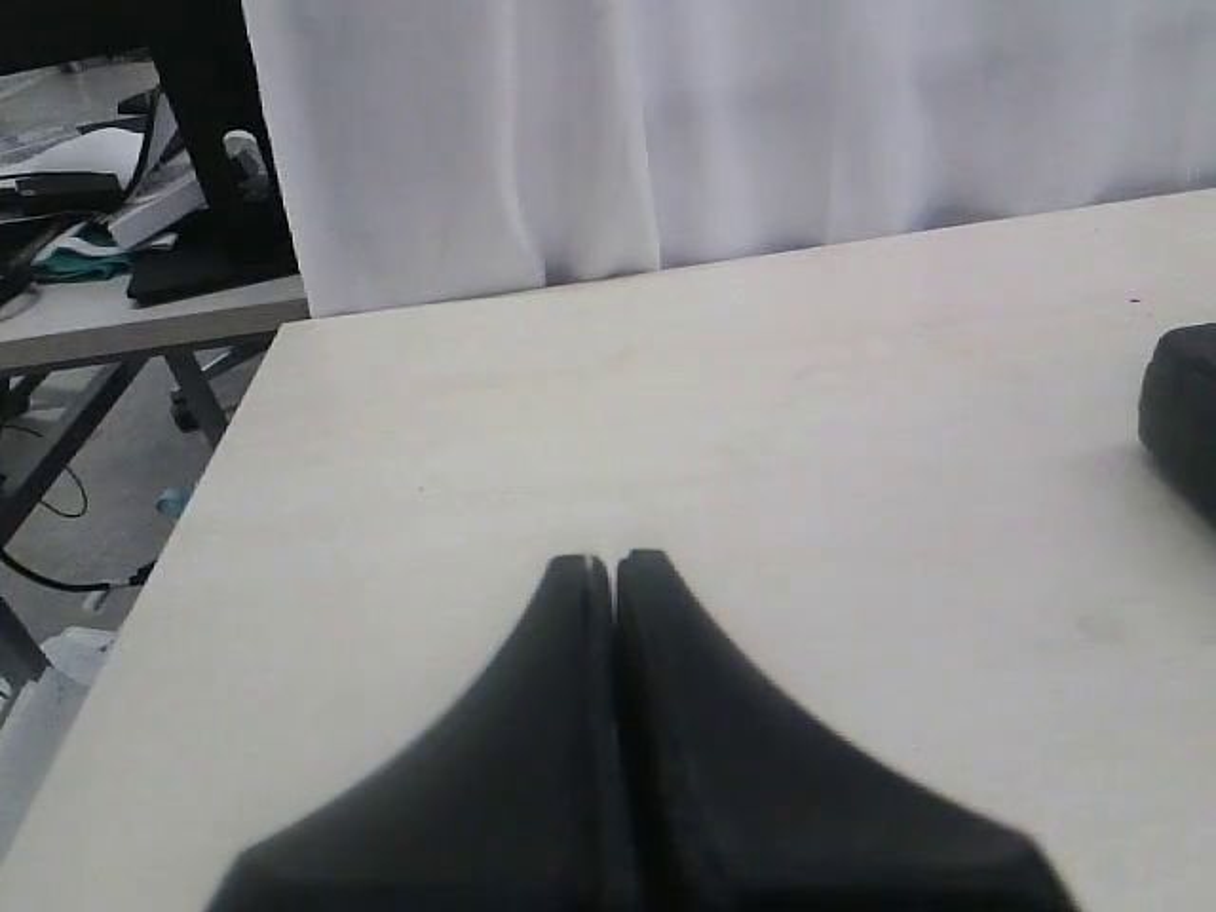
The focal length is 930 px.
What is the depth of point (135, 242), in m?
0.819
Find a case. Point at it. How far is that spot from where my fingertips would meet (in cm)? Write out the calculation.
Where the fingertips would meet: at (617, 663), depth ≈ 12.0 cm
Case: at (1182, 407), depth ≈ 39.0 cm
Forward = object depth − fingertip depth = 39.0 − 12.0 = 27.0 cm
Right of the fingertips ≈ 23.7 cm
Down from the fingertips ≈ -3.5 cm
Straight-line distance = √(forward² + right² + down²) = √(27.0² + 23.7² + (-3.5)²) = 36.1 cm
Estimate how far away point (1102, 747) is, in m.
0.312
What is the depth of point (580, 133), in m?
0.640
